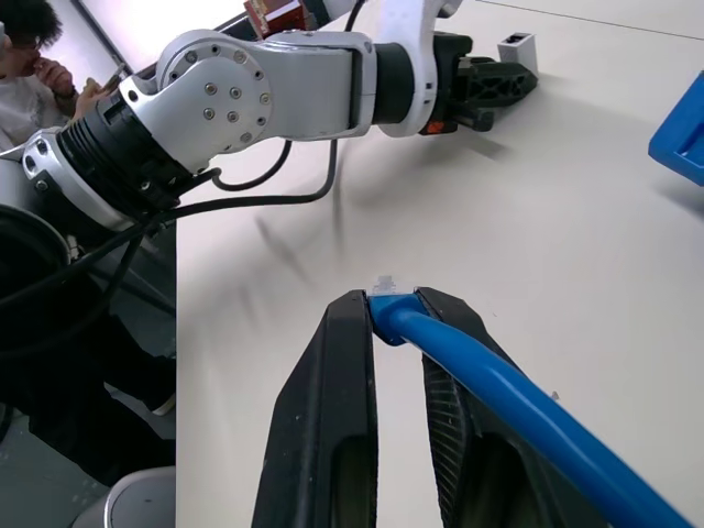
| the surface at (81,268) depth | 24 centimeters |
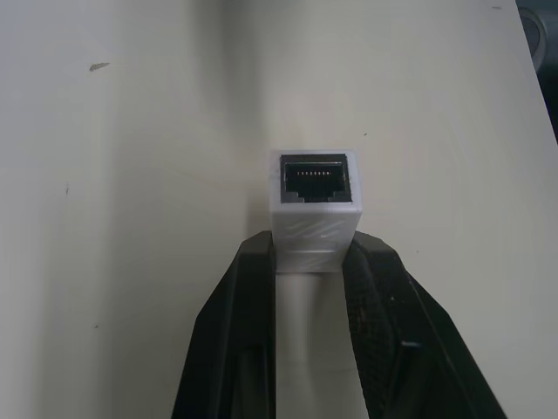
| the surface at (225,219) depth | 11 centimeters |
